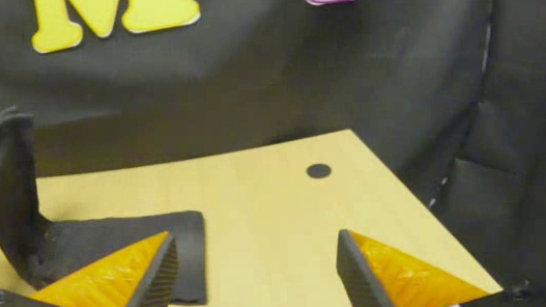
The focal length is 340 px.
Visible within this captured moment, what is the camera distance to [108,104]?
65.1 centimetres

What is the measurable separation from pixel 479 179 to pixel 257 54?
0.81 m

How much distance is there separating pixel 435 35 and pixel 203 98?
0.58 metres

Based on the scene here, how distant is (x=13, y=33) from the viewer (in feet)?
1.69

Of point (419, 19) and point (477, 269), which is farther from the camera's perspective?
point (419, 19)

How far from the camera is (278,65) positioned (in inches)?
26.94

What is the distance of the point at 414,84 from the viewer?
767 mm

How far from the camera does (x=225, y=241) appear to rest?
56.3 cm

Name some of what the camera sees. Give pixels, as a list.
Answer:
- lifted jeans (16, 188)

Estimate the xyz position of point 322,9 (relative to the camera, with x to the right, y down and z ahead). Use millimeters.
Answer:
(107, -333, 625)

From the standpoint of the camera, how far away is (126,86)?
635 millimetres

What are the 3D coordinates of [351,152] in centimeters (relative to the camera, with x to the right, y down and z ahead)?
(18.0, 0.2, 74.8)

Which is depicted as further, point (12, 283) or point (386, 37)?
point (386, 37)

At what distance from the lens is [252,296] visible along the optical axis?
46.3 centimetres

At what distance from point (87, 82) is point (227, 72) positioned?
305 millimetres

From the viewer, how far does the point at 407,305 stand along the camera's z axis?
0.09 metres

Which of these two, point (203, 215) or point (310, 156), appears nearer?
point (203, 215)

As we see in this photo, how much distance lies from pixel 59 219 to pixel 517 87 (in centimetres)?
117.0
